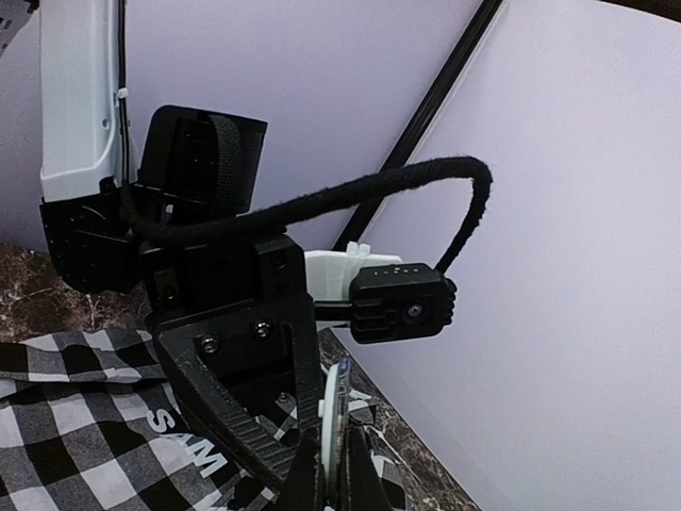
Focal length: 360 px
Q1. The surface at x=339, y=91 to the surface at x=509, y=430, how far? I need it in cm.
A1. ~67.0 cm

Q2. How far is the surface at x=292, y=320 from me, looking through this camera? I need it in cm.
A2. ~13.8 cm

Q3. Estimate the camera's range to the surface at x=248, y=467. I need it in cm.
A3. ~10.5 cm

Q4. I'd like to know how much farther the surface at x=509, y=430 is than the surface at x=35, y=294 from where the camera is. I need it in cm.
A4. ~13.1 cm

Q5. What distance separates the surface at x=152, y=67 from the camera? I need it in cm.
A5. ~44.8 cm

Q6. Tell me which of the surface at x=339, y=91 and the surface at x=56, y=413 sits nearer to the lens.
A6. the surface at x=56, y=413

